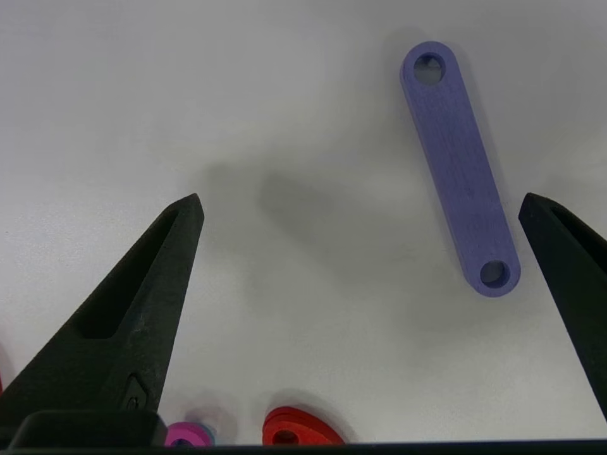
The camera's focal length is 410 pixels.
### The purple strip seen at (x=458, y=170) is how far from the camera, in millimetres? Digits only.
129

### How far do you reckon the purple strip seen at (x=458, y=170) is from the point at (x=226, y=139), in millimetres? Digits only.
80

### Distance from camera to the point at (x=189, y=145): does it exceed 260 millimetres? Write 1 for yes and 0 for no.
0

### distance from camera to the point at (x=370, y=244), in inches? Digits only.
5.7

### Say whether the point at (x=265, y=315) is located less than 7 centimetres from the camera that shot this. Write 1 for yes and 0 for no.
0

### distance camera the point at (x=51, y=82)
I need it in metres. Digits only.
0.151

